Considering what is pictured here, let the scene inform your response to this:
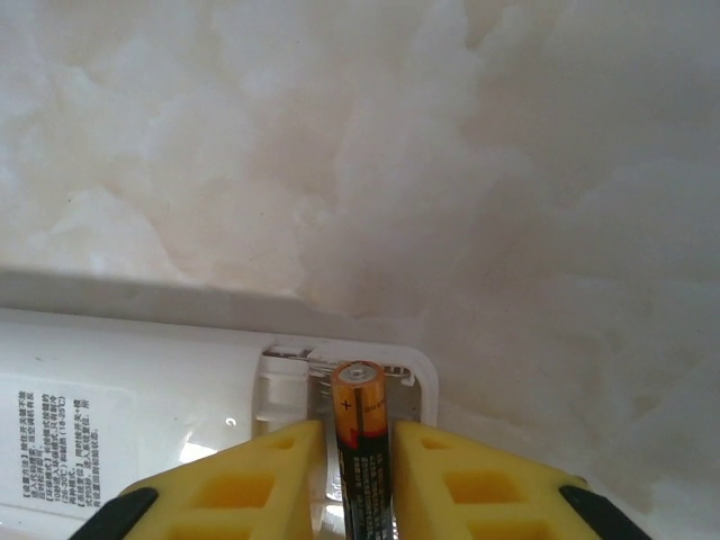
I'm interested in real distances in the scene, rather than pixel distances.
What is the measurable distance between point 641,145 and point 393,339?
6.3 cm

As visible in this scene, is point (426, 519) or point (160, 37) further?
point (160, 37)

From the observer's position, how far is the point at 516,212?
0.091m

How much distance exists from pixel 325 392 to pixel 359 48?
7.4 cm

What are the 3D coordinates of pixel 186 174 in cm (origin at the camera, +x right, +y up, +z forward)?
(-4.2, 2.4, 10.6)

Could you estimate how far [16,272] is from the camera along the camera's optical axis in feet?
0.393

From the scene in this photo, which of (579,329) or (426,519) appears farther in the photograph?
(579,329)

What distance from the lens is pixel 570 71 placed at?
3.39 inches

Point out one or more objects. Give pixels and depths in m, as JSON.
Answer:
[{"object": "batteries", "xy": [361, 433], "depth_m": 0.080}]

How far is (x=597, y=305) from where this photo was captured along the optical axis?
89 mm

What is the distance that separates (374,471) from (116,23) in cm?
11.8

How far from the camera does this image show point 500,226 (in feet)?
0.301

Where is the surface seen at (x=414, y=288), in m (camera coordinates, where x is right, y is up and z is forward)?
(0.012, -0.003, 0.097)

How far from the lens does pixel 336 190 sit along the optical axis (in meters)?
0.098

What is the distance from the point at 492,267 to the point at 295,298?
0.146ft

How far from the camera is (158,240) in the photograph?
109mm

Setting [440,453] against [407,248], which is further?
[407,248]

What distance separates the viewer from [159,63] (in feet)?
0.344
